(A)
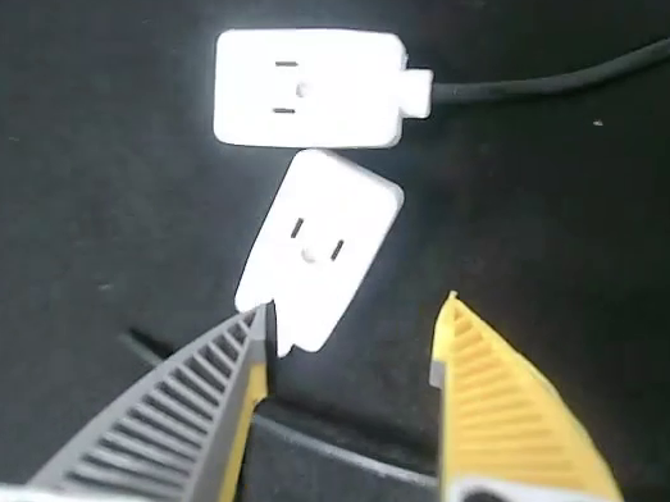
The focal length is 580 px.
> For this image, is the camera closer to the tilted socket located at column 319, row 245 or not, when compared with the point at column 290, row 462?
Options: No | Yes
Yes
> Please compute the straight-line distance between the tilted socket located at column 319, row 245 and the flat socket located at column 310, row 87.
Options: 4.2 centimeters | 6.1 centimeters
4.2 centimeters
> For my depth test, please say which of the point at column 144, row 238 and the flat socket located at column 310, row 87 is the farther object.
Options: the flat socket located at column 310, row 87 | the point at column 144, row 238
the point at column 144, row 238
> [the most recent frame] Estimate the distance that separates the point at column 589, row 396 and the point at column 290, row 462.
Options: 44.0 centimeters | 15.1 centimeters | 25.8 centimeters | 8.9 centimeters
8.9 centimeters
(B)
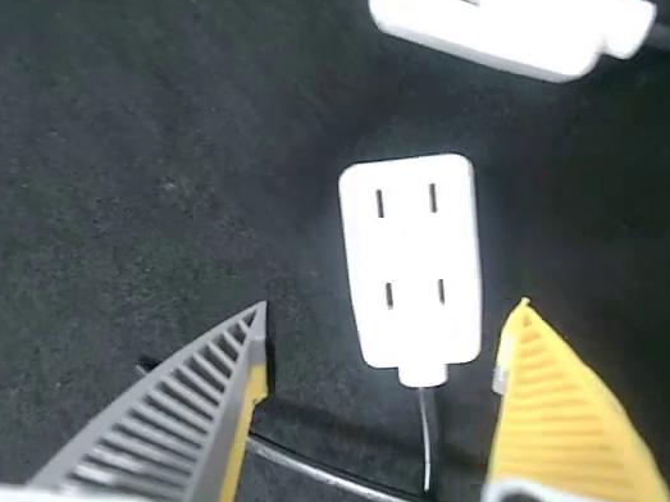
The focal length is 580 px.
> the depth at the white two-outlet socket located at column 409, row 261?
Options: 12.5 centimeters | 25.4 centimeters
12.5 centimeters
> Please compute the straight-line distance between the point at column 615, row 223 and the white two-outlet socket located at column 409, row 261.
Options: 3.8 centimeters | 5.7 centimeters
5.7 centimeters
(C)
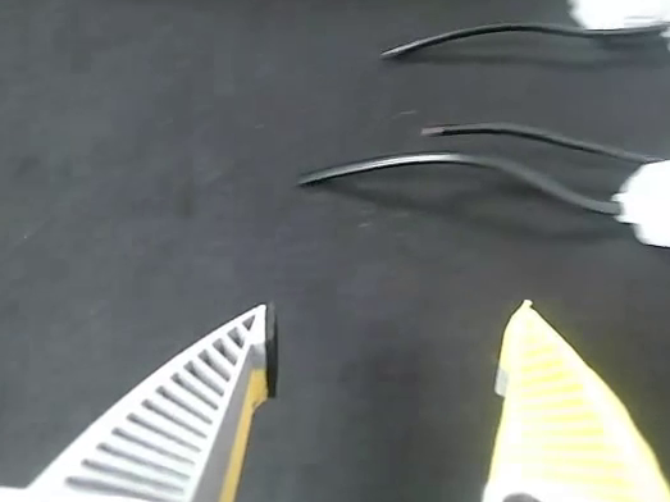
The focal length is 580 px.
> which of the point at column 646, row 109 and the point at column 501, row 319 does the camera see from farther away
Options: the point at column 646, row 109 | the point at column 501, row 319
the point at column 646, row 109
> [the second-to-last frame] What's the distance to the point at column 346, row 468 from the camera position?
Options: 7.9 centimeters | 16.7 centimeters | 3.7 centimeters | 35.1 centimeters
16.7 centimeters
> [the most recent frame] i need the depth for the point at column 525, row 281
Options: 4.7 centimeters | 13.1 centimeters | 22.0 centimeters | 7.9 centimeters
22.0 centimeters
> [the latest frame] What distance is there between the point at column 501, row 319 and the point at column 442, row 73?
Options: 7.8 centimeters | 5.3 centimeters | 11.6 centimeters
11.6 centimeters
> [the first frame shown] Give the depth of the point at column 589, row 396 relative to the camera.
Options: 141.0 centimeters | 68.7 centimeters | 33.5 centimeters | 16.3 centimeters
16.3 centimeters
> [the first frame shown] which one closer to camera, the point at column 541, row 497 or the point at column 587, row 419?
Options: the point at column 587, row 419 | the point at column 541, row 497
the point at column 541, row 497
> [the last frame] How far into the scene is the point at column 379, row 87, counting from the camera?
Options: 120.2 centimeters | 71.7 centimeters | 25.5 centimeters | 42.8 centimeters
25.5 centimeters
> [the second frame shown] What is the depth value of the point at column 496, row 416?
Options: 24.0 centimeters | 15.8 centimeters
15.8 centimeters
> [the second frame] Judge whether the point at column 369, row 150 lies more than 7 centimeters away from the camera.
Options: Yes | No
Yes
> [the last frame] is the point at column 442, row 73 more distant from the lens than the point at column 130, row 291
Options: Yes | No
Yes
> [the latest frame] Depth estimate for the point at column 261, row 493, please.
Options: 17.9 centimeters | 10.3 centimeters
17.9 centimeters
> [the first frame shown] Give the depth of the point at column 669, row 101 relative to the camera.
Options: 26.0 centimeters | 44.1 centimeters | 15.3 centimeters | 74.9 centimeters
15.3 centimeters
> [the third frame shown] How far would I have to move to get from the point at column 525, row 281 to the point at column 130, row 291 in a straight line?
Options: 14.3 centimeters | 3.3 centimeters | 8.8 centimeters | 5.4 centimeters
14.3 centimeters
